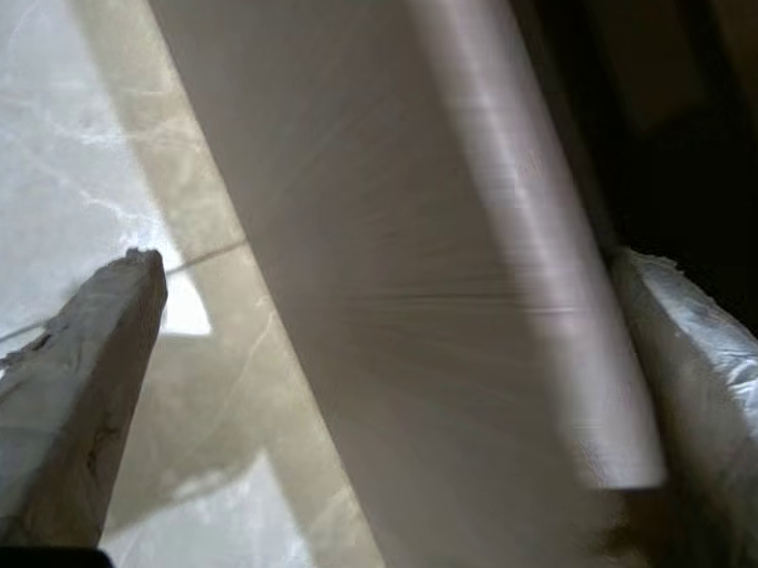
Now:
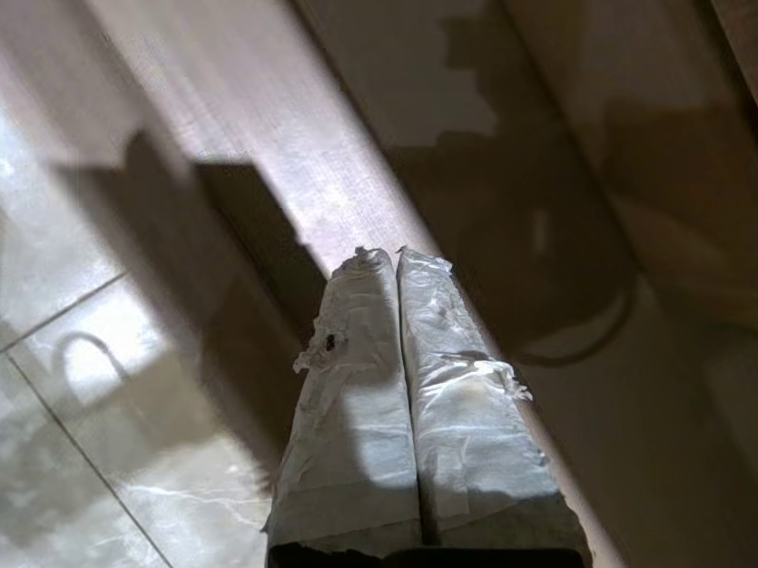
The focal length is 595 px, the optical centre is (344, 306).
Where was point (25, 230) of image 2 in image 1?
out of view
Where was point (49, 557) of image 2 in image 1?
out of view
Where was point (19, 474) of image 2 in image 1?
out of view
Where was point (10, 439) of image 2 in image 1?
out of view
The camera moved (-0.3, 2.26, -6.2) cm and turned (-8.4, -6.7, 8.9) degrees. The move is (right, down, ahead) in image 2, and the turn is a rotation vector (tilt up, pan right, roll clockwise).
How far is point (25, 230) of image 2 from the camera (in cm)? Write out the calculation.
In image 1: out of view, so can't triangulate
Depth ≈ 55.1 cm
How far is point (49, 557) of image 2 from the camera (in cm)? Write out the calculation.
In image 1: out of view, so can't triangulate
Depth ≈ 59.3 cm
